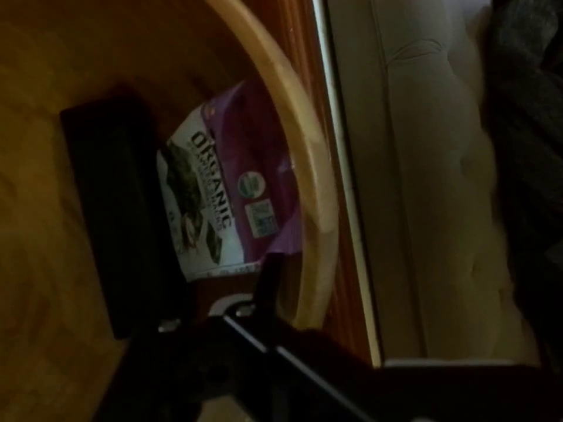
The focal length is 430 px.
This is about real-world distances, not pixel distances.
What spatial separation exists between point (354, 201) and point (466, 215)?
170 millimetres

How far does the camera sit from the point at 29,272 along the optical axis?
0.299 meters

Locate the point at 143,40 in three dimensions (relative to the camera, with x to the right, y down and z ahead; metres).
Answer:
(-0.078, -0.097, 0.254)

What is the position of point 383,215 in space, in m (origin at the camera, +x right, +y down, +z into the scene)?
(0.151, 0.007, 0.623)

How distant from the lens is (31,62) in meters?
0.269

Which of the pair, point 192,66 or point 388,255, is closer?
point 192,66

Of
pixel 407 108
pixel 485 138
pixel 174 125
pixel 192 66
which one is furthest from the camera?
pixel 485 138

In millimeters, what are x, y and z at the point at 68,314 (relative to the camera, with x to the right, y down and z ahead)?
(-141, 69, 302)

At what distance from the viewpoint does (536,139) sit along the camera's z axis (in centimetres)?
66.3

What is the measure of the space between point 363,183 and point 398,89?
0.142 metres

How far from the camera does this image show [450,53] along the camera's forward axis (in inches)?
24.86

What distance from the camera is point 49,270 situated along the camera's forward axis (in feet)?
0.997

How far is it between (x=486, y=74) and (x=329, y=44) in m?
0.288

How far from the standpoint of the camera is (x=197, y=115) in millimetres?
217

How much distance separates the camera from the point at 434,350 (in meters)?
0.614

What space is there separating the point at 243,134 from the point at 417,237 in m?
0.465

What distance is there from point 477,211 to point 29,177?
59.3 centimetres

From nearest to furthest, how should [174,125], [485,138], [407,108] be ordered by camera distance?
[174,125], [407,108], [485,138]

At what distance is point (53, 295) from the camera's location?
11.91 inches

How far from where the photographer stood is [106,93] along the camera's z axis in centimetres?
28.6

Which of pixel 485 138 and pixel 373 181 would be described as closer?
pixel 373 181

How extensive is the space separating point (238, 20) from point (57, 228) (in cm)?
21.3

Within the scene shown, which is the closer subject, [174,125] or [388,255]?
[174,125]
